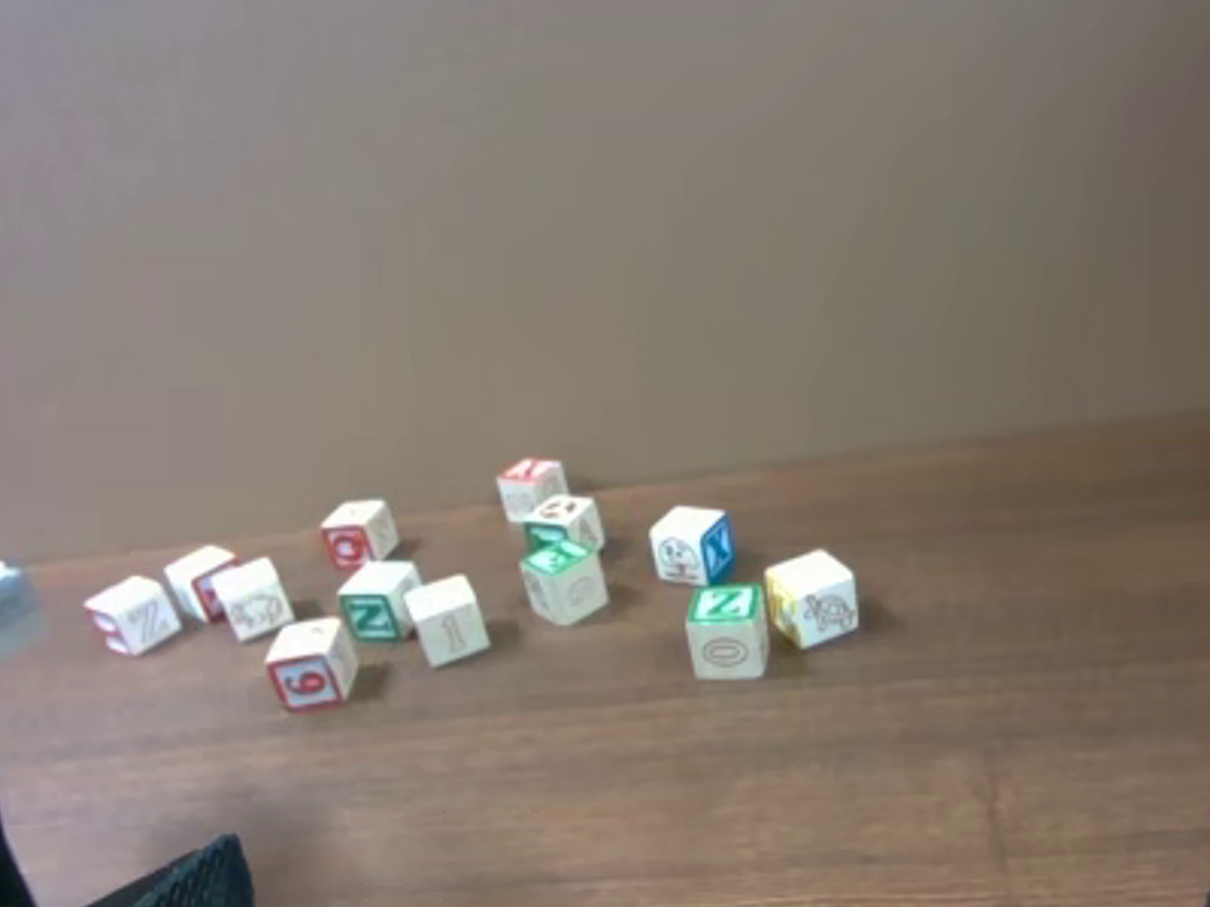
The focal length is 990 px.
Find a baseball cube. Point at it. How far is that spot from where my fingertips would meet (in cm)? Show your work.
Where the fingertips would meet: pixel (724, 905), depth ≈ 9.5 cm
Baseball cube: pixel (444, 605), depth ≈ 47.2 cm
Ahead = object depth - fingertip depth = 47.2 - 9.5 = 37.7 cm
Right of the fingertips ≈ -13.5 cm
Down from the fingertips ≈ -0.5 cm
Straight-line distance = √(ahead² + right² + down²) = √(37.7² + (-13.5)² + (-0.5)²) = 40.0 cm
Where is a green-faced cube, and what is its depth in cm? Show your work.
Position in the image: (726, 626)
Opposite edges: (727, 586), (727, 677)
Span in pixels = 677 - 586 = 91 px
Real span ≈ 4.0 cm
Depth = focal length × real span / span in pixels = 990 × 4.0 / 91 = 43.5 cm
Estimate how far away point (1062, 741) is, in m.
0.368
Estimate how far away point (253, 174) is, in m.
0.552
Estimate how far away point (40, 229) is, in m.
0.567
